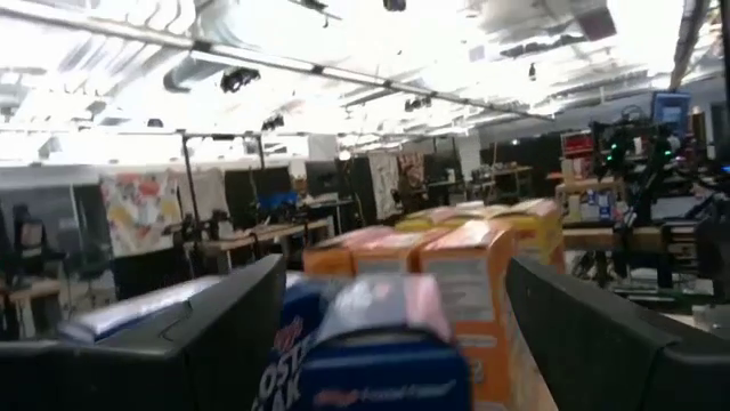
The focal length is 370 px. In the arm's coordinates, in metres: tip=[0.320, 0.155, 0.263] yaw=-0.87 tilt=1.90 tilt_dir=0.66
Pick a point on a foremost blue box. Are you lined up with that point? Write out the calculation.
Foremost blue box: at (383, 364)
Going straight down, the gripper lands at: (405, 308)
Gap right in the image ≈ -0.008 m
Gap up in the image ≈ -0.019 m
Image right, in the arm's axes = (cos(yaw), sin(yaw)) = (cos(-0.87), sin(-0.87)) = (0.645, -0.764)
Image up, in the arm's axes = (-sin(yaw), cos(yaw)) = (0.764, 0.645)
Move = gap right * image right + gap up * image up = -0.008 * (0.645, -0.764) + (-0.019) * (0.764, 0.645) = (-0.020, -0.006) m
Target = tip + move = (0.320, 0.155) + (-0.020, -0.006) = (0.300, 0.149) m
Distance to move = sqrt((-0.020)^2 + (-0.006)^2) = 0.021 m
Lined up (within 0.02 m)? 0.021 >= 0.02, so no
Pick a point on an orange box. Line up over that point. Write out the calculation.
Orange box: at (327, 256)
Going straight down, the gripper lands at: (405, 308)
Gap right in the image ≈ -0.040 m
Gap up in the image ≈ 0.145 m
Image right, in the arm's axes = (cos(yaw), sin(yaw)) = (cos(-0.87), sin(-0.87)) = (0.645, -0.764)
Image up, in the arm's axes = (-sin(yaw), cos(yaw)) = (0.764, 0.645)
Move = gap right * image right + gap up * image up = -0.040 * (0.645, -0.764) + 0.145 * (0.764, 0.645) = (0.085, 0.124) m
Target = tip + move = (0.320, 0.155) + (0.085, 0.124) = (0.405, 0.279) m
Distance to move = sqrt(0.085^2 + 0.124^2) = 0.150 m
Lined up before moving (within 0.02 m)? 0.150 >= 0.02, so no
